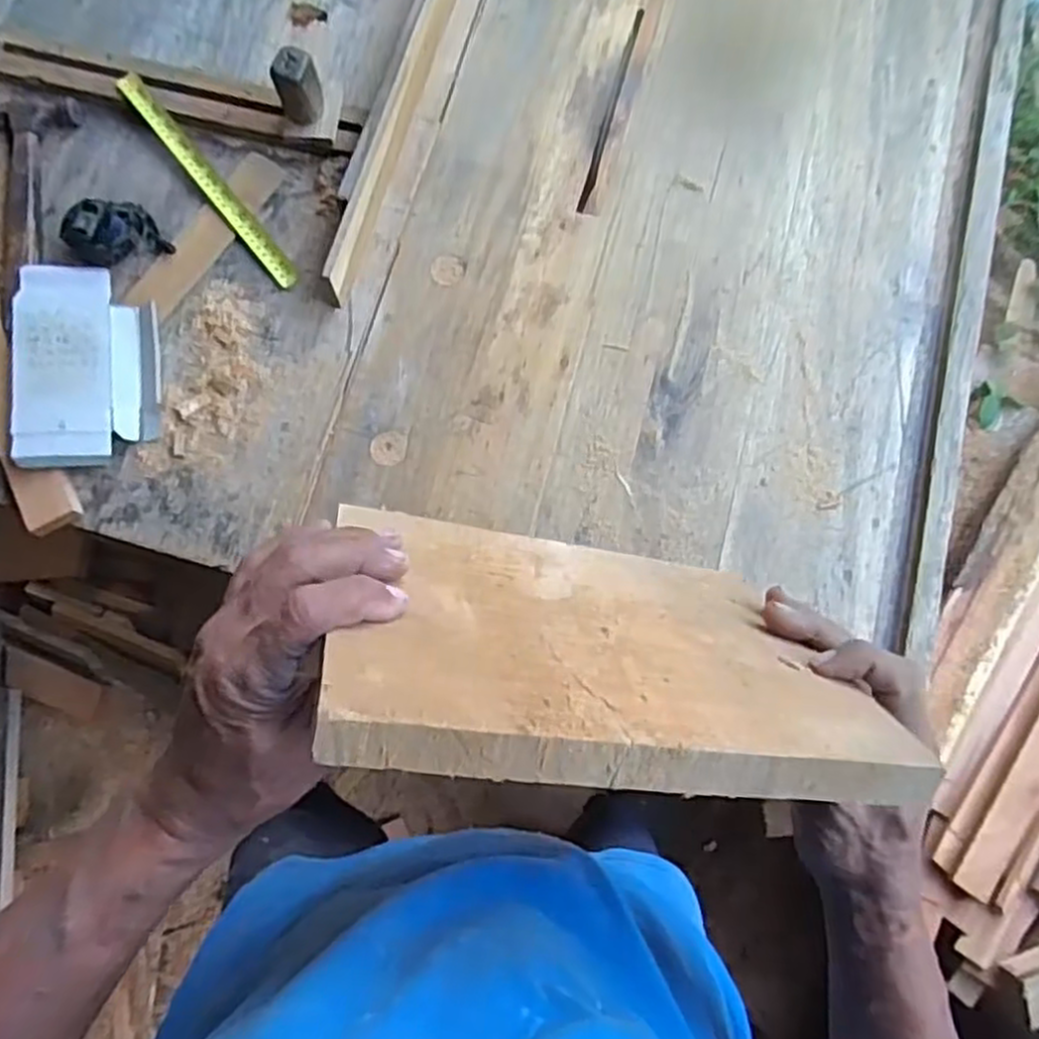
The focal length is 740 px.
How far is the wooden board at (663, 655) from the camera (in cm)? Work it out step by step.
Endpoints: (319, 698), (937, 758)
True span ≈ 30.2 cm
Span in pixels = √((937 − 319)² + (758 − 698)²) = 621 px
Depth = focal length × true span ÷ span in pixels = 740 × 30.2 ÷ 621 = 36.0 cm
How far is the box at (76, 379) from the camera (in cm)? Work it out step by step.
Endpoints: (81, 267), (81, 467)
True span ≈ 19.3 cm
Span in pixels = 467 − 267 = 200 px
Depth = focal length × true span ÷ span in pixels = 740 × 19.3 ÷ 200 = 71.4 cm
